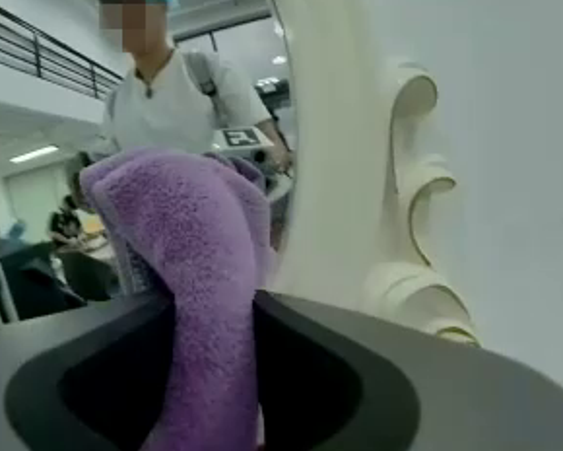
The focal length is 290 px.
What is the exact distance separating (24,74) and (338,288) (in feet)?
14.13

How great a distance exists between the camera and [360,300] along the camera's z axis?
0.20 meters

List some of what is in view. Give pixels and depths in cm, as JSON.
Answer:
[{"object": "cloth", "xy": [191, 325], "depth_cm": 9.9}]

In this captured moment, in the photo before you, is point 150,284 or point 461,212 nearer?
point 150,284

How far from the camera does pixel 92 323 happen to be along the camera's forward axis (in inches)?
2.87

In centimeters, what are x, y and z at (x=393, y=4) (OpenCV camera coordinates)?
(8.1, -13.8, 15.7)

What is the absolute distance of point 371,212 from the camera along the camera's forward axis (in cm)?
18.3

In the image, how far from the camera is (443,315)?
0.686ft

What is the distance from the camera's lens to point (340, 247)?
19.2 centimetres

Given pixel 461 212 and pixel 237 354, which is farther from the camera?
pixel 461 212

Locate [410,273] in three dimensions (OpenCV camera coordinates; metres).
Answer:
(0.085, 0.033, 0.198)

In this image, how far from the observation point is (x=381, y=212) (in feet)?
0.61

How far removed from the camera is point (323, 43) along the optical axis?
160 mm

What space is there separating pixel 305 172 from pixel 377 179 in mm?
45

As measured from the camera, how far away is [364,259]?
19.2 centimetres

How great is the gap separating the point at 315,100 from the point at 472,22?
5.31 inches

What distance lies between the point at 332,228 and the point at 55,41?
5078mm

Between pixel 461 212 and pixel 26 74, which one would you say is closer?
pixel 461 212
